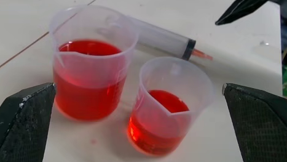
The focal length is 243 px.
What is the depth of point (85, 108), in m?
0.273
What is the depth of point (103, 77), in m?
0.245
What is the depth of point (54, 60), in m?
0.249
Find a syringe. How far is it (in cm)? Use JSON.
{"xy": [166, 38], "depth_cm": 40.7}
